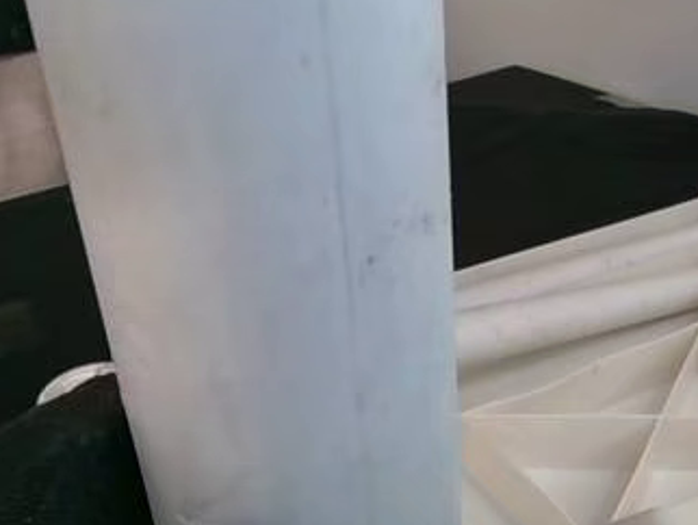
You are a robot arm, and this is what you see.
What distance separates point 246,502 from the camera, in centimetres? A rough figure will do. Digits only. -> 7
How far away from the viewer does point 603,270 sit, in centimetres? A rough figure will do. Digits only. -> 58
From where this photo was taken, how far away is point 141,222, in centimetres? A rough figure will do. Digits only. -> 7
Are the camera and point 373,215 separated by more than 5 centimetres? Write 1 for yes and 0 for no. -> 1
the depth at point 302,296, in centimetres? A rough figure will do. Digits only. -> 7
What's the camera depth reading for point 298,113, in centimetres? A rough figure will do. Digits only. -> 6
